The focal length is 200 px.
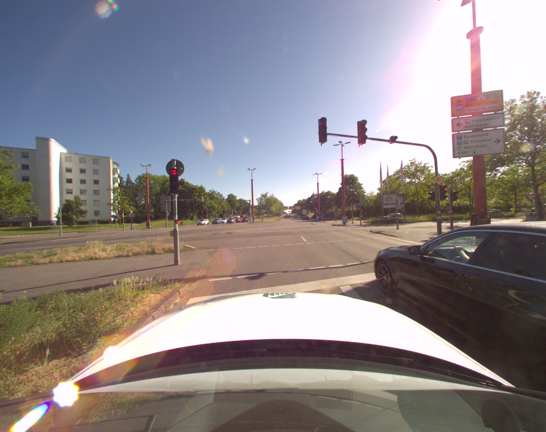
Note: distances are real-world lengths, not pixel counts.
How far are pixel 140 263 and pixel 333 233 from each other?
44.3 ft

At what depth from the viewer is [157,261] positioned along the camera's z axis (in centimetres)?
748

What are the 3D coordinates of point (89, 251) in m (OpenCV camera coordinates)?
(-8.19, 1.57, 8.92)

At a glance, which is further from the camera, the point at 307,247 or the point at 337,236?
the point at 337,236

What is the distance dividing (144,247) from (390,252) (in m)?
9.95

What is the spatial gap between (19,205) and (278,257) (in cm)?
5293

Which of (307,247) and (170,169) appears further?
(307,247)

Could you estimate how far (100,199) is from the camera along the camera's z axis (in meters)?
55.9

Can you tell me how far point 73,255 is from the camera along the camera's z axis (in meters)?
8.47

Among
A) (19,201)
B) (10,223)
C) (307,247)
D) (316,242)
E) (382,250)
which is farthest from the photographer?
(10,223)

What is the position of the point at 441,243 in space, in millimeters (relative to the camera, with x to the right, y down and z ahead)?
(2238, 382, 2782)

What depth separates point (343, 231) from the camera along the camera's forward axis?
18405 mm

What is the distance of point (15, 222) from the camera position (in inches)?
1886

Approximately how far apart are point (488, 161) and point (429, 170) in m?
11.2

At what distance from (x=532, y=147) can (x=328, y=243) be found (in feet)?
85.7

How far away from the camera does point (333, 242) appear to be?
11893 mm

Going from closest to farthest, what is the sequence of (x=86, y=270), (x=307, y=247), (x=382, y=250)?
(x=382, y=250)
(x=86, y=270)
(x=307, y=247)

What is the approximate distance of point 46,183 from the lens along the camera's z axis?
4771 cm

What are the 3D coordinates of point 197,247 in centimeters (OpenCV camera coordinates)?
(-417, 171, 1074)

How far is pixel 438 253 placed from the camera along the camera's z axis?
2945mm

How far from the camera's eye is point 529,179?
2214 centimetres

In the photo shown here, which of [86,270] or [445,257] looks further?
[86,270]

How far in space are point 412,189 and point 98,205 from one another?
75998 mm
